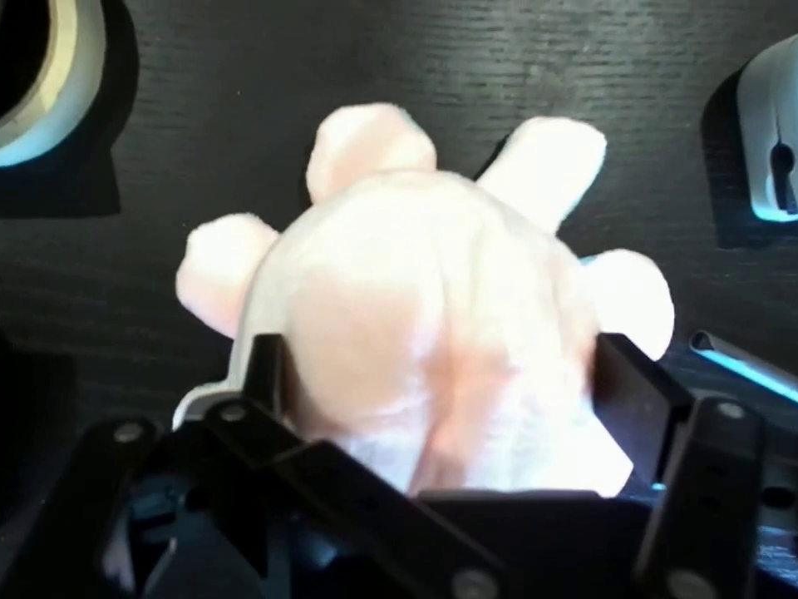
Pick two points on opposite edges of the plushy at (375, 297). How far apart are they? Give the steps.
True size ≈ 17.6 cm
Opposite edges: (177, 282), (673, 321)
Size in the image = sqrt((673 - 177)^2 + (321 - 282)^2) = 498 px
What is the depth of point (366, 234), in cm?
16.0
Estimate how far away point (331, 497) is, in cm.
8.7
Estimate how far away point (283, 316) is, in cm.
15.9
